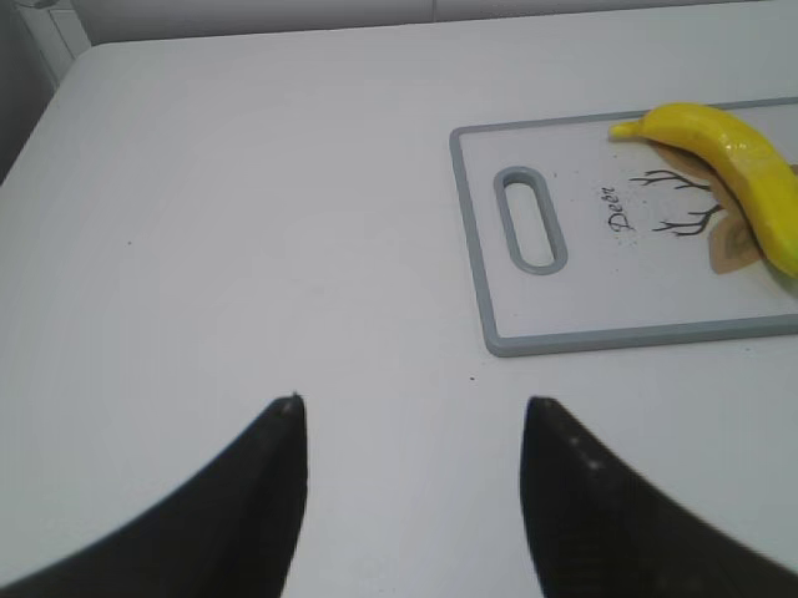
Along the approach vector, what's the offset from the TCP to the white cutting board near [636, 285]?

11.2 in

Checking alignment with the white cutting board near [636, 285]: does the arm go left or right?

right

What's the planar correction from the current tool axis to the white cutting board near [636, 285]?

6.0 in to the right, 2.9 in down

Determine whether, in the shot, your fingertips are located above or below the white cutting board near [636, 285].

below

